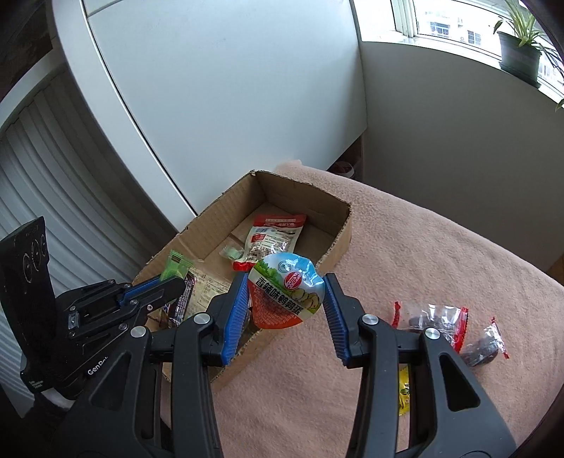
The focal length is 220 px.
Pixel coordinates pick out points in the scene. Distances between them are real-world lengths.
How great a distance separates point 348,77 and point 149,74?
494 millimetres

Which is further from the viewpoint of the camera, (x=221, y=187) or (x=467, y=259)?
(x=221, y=187)

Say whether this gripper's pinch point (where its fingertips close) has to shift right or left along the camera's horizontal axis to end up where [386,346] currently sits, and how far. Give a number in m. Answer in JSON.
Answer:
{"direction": "right", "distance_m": 0.034}

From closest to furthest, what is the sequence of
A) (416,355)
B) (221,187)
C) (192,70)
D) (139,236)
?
(416,355), (192,70), (221,187), (139,236)

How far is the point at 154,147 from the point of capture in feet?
0.759

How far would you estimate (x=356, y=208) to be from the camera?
0.291 metres

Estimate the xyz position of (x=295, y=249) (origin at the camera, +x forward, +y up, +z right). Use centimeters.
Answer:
(26.9, -3.4, 1.6)

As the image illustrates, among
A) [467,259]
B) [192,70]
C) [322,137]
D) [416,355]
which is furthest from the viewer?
[322,137]

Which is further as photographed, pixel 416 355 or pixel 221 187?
pixel 221 187

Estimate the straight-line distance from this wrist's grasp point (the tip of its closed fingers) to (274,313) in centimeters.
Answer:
2.4

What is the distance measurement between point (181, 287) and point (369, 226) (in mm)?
229

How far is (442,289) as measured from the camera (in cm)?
18.6

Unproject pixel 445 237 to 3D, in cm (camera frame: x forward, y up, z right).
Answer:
(22.3, -2.0, 20.9)

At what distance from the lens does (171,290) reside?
147mm

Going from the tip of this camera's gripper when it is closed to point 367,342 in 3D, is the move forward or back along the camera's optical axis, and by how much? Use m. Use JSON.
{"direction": "back", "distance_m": 0.063}

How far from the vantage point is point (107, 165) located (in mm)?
271

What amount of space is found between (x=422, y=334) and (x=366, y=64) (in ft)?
2.261

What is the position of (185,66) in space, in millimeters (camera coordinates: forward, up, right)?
(208, 204, -126)

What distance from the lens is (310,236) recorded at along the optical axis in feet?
0.908

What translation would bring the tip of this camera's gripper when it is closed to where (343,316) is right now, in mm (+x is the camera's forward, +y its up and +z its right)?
(-50, -1, 23)

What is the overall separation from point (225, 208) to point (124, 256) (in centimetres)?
27.4

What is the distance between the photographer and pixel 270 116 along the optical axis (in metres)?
0.354

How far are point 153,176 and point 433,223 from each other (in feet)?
1.222

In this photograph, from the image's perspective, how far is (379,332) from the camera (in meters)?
0.067

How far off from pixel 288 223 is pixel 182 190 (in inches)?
6.30

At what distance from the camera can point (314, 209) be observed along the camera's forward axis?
0.888ft

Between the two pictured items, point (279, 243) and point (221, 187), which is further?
point (221, 187)
